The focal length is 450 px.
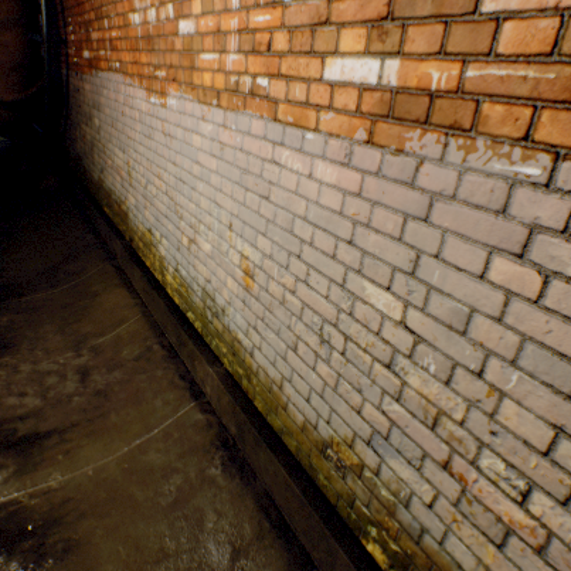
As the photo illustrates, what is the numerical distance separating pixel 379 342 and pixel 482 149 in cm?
75

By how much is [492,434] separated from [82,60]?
6.18m

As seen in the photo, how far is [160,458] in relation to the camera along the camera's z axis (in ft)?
8.86

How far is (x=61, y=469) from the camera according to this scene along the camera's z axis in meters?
2.68

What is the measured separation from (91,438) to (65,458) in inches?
7.7

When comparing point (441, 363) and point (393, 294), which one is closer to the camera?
point (441, 363)

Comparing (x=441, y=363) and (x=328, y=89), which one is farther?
(x=328, y=89)

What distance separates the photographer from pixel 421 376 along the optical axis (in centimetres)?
157

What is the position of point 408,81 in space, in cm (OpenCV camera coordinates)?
(37, -62, 143)

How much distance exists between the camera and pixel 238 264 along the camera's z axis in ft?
8.55

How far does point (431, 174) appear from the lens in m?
1.42

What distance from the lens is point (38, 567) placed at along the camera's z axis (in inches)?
85.0

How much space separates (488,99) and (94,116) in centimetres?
539

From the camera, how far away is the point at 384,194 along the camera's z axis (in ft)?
5.21

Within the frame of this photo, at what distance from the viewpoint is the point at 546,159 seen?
3.75ft

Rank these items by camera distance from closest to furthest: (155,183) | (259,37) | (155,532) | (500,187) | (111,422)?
(500,187) → (259,37) → (155,532) → (111,422) → (155,183)

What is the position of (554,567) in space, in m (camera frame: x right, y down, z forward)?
(0.70, 0.74, 1.28)

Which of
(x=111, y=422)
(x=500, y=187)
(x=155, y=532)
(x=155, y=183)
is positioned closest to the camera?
(x=500, y=187)

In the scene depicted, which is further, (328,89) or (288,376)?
(288,376)

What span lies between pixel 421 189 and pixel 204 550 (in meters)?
1.97

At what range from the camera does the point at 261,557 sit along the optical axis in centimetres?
213

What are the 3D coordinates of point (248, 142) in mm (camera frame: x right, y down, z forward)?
(-199, -732, 2311)

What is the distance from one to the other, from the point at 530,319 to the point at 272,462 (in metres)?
1.54
